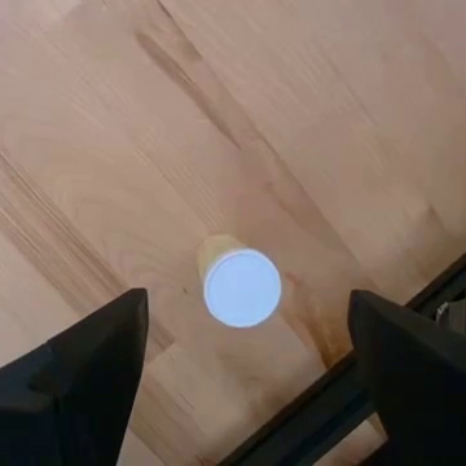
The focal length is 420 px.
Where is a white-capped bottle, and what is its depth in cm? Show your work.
Position in the image: (240, 285)
Edge pixels: (202, 287), (278, 272)
Span in pixels = sqrt((278 - 202)^2 + (287 - 272)^2) = 77 px
True span ≈ 2.5 cm
Depth = focal length * true span / span in pixels = 420 * 2.5 / 77 = 13.6 cm
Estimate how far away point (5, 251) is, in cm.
18.7
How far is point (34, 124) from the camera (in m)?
0.182
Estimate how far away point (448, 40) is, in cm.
20.1
